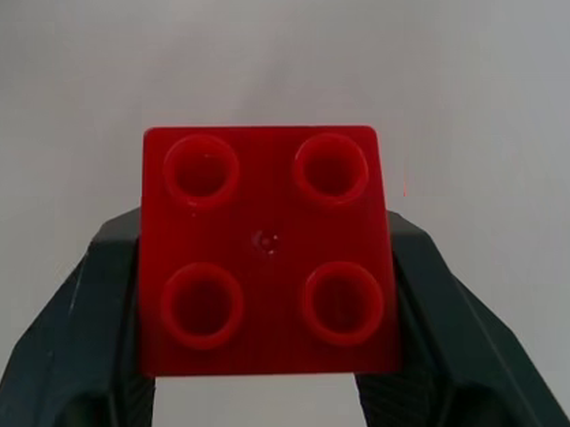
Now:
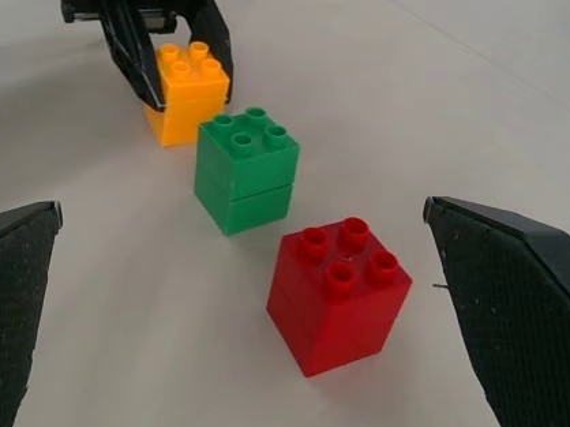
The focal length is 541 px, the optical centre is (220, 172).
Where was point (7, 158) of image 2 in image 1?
out of view
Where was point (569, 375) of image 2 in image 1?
on the gripper
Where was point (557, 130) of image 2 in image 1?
out of view
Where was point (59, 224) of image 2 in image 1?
on the gripper
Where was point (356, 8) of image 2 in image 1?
out of view
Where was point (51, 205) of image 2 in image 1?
on the gripper
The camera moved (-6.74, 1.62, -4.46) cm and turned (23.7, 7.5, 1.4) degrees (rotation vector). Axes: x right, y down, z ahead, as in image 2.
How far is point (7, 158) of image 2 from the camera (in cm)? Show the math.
In image 1: out of view, so can't triangulate
Estimated depth ≈ 26.1 cm
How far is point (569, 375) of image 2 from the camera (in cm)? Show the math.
In image 1: it moves with the camera, so can't triangulate
Estimated depth ≈ 6.5 cm
